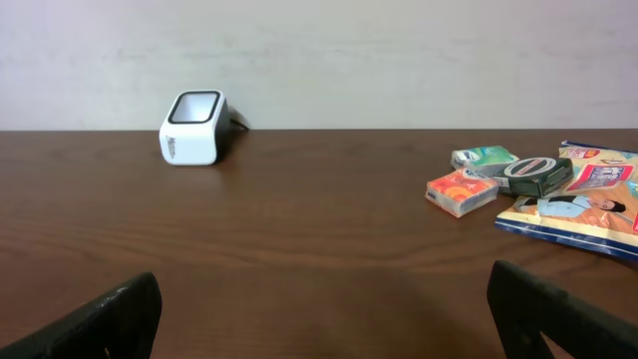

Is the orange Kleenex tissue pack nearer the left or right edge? right
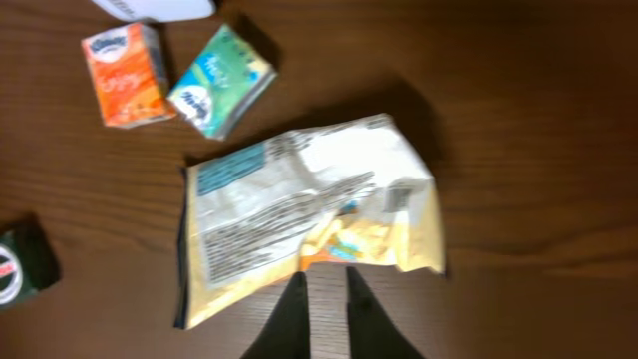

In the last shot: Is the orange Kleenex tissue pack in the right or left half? left
